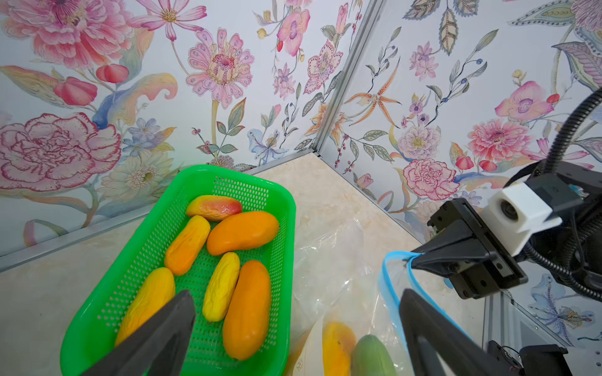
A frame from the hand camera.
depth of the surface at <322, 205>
About 67.3 centimeters from the camera.
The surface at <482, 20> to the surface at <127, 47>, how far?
It comes to 76.6 centimeters.
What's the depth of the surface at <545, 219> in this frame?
Around 17.3 centimeters.
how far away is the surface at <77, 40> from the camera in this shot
It's 27.5 centimeters away.
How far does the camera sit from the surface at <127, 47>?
About 31.4 centimeters.
